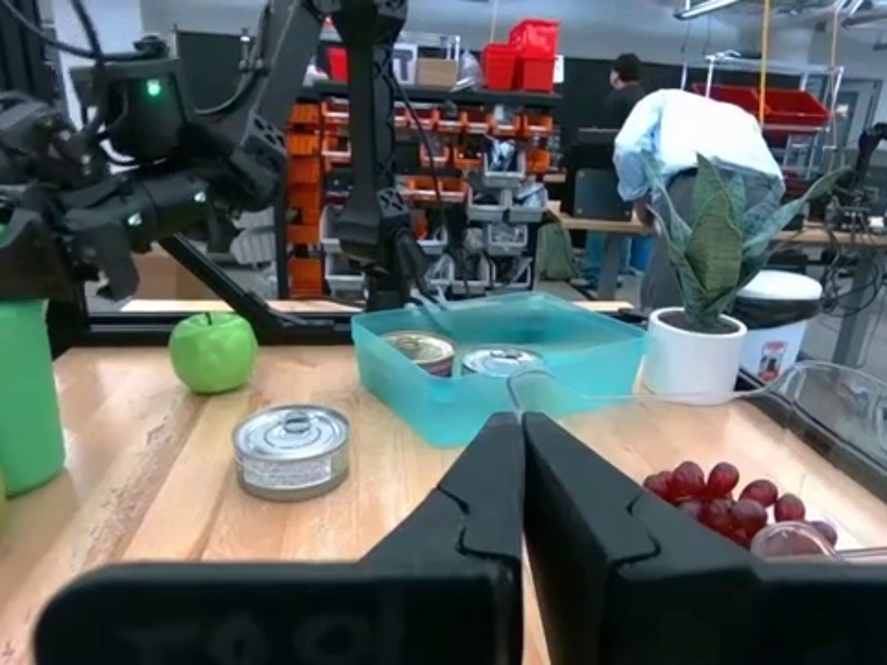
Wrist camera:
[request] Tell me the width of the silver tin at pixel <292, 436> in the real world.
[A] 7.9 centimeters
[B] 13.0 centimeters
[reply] [A]
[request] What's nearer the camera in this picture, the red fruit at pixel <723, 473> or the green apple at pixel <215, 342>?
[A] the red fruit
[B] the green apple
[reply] [A]
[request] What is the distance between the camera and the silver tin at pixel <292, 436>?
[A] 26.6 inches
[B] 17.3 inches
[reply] [B]
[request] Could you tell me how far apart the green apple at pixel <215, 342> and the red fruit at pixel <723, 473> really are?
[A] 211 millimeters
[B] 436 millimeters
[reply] [B]
